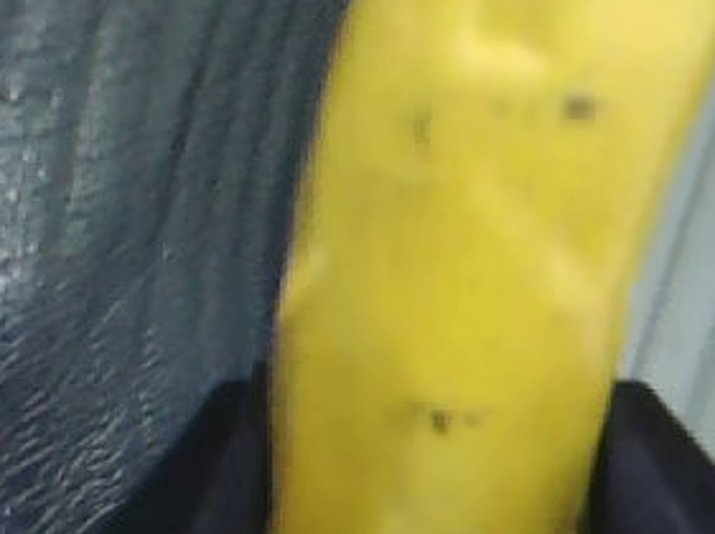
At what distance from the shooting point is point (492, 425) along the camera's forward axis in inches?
3.58

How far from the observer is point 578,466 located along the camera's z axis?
0.095m

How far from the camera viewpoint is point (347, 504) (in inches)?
3.68

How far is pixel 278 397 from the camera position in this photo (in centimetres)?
9.5

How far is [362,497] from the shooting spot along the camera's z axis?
3.66 inches

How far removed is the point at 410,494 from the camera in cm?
9.2

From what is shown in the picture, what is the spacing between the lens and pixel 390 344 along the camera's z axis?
89 mm
